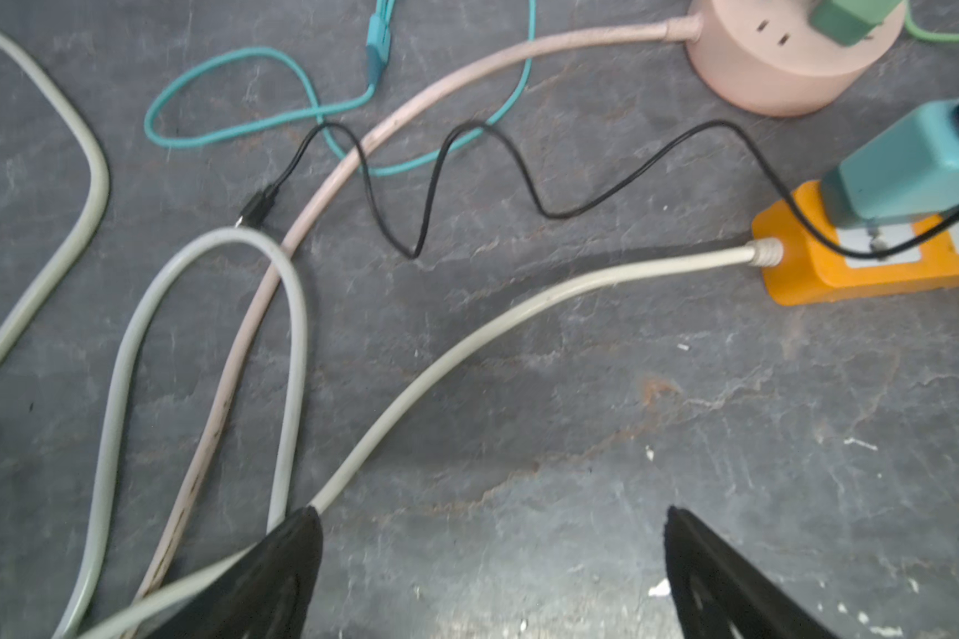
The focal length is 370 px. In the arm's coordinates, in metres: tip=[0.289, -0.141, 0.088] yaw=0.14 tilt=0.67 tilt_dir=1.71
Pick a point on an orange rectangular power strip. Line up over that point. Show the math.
Orange rectangular power strip: pixel (815, 275)
Where the gripper would land: (489, 465)
Offset right in the picture ≈ 0.146 m
Offset up in the picture ≈ 0.078 m
Picture right, in the arm's axes = (cos(yaw), sin(yaw)) = (cos(0.14), sin(0.14)) = (0.990, 0.140)
Picture up, in the arm's axes = (-sin(yaw), cos(yaw)) = (-0.140, 0.990)
Move = offset right · picture right + offset up · picture up = 0.146 · (0.990, 0.140) + 0.078 · (-0.140, 0.990) = (0.134, 0.098) m
Goal = tip + move = (0.289, -0.141) + (0.134, 0.098) = (0.423, -0.043) m
Distance to move = √(0.134² + 0.098²) = 0.166 m
Lined up before moving (within 0.02 m)? 0.166 ≥ 0.02, so no
